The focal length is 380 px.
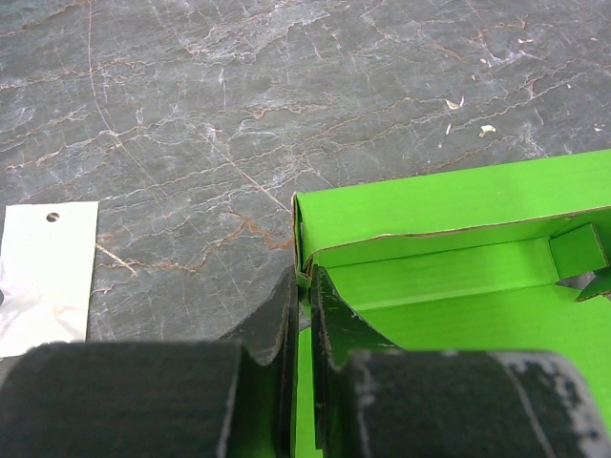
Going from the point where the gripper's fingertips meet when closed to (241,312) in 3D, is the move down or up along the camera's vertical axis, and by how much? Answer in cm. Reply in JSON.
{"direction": "down", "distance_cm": 2.1}

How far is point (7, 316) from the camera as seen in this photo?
0.180 meters

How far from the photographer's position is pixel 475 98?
224mm

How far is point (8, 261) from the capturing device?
0.622 ft

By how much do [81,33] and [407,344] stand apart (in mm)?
279

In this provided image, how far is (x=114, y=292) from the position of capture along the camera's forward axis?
0.608 feet

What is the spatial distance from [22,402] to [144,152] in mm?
204

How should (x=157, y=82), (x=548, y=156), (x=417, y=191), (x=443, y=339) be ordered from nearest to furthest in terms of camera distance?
(x=417, y=191) → (x=443, y=339) → (x=548, y=156) → (x=157, y=82)

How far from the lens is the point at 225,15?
9.83 inches

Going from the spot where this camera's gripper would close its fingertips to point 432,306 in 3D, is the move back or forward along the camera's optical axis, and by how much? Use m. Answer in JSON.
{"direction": "forward", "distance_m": 0.031}

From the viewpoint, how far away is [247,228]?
0.197 meters

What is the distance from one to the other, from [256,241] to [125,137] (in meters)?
0.102

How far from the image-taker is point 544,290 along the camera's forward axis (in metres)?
0.182

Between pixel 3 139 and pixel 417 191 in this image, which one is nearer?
pixel 417 191

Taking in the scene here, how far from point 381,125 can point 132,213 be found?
0.484ft

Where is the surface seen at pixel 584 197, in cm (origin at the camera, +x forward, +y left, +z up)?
(11.0, -8.1, 0.9)

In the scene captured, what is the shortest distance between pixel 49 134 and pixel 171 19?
0.357 feet

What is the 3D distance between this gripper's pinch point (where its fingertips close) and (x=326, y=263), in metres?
0.035

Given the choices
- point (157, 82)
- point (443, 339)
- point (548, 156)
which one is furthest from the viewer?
point (157, 82)

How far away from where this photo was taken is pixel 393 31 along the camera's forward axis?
0.244 meters

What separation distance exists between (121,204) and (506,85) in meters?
0.236

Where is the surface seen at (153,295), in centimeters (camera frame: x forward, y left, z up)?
(18.5, 7.8, -3.2)

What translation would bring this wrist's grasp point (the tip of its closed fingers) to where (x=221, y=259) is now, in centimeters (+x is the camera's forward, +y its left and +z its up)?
(4.2, 4.4, 0.5)

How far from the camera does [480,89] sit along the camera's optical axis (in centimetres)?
22.7

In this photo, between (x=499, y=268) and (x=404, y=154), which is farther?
(x=404, y=154)

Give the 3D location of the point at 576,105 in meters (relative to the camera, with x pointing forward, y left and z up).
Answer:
(0.222, -0.159, 0.075)

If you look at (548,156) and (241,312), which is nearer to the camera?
(241,312)
